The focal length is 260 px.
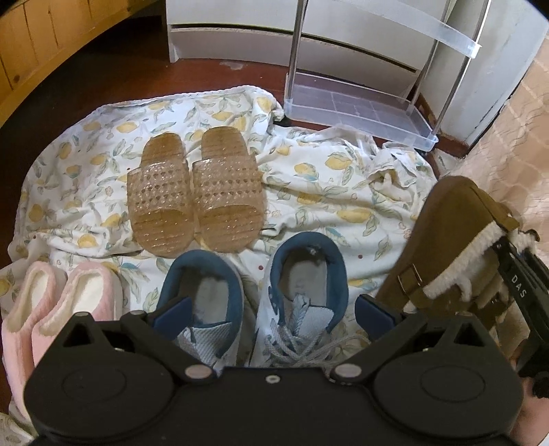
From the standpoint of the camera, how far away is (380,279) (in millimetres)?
348

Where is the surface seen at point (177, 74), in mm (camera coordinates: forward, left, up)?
(552, 256, 421)

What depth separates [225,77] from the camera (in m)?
0.563

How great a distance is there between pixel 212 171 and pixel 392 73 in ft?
1.918

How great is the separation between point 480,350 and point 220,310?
26.1cm

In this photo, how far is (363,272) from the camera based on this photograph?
35.0 centimetres

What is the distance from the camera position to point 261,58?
23.51 inches

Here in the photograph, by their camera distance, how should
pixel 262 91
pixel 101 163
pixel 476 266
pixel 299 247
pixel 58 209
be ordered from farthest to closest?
pixel 262 91 → pixel 101 163 → pixel 58 209 → pixel 299 247 → pixel 476 266

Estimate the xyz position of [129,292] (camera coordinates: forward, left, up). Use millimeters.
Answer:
(298, 193, -77)

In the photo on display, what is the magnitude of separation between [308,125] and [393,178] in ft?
0.672

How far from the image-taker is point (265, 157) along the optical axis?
1.361 ft

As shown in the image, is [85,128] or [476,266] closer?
[476,266]

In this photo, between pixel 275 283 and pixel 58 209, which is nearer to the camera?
pixel 275 283

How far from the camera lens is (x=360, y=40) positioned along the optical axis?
489 millimetres

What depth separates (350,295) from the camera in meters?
0.330

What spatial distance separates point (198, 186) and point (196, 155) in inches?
4.25

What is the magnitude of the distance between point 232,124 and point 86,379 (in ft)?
1.604

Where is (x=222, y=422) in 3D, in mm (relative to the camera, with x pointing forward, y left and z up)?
(42, 11, -39)

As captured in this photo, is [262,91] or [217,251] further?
[262,91]

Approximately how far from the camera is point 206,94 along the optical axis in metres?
0.501

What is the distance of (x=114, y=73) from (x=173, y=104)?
0.337 meters

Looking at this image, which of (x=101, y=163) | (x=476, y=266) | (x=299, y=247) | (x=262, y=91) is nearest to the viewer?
(x=476, y=266)

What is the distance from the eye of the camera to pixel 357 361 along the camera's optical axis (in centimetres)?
6.2
